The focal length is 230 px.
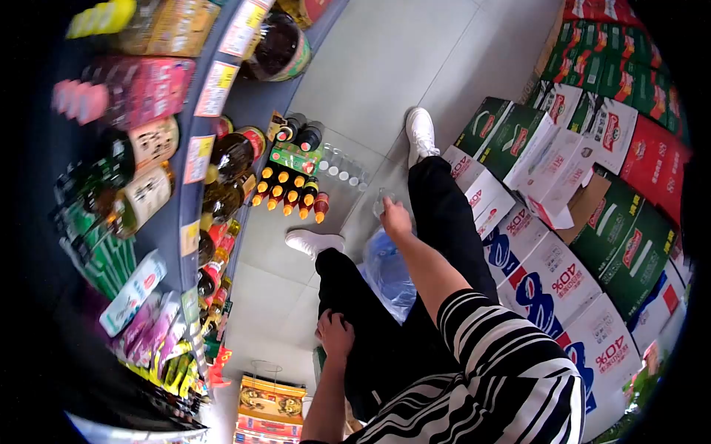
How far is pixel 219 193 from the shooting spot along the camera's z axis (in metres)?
0.51

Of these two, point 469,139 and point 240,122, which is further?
point 469,139

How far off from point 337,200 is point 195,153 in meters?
0.71

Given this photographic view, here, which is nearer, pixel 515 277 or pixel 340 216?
pixel 515 277

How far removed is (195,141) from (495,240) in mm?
867

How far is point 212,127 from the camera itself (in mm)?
248

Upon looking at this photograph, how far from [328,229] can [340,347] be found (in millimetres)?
579

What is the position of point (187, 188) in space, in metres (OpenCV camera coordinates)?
(-0.242, -0.038, 0.269)

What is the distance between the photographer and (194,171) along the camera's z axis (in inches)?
10.23

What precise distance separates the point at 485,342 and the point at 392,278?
59.4 cm

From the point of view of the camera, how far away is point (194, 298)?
42.9 cm

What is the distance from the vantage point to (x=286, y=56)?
13.07 inches

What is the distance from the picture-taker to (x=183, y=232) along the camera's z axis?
0.31m

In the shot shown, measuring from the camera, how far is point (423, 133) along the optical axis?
725 mm

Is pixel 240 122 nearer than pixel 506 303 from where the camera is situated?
No

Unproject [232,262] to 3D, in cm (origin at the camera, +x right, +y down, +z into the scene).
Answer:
(-53.6, 21.4, 90.9)

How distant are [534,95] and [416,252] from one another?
3.118ft

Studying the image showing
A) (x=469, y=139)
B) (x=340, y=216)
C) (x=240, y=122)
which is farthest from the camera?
(x=340, y=216)

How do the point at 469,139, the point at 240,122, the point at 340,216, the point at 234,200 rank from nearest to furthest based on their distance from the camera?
the point at 234,200 < the point at 240,122 < the point at 469,139 < the point at 340,216

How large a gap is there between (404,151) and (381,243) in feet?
1.24

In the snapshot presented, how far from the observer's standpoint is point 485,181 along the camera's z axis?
602 millimetres

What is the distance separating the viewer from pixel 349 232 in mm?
1031

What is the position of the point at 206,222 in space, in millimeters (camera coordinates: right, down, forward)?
(-344, 17, 458)
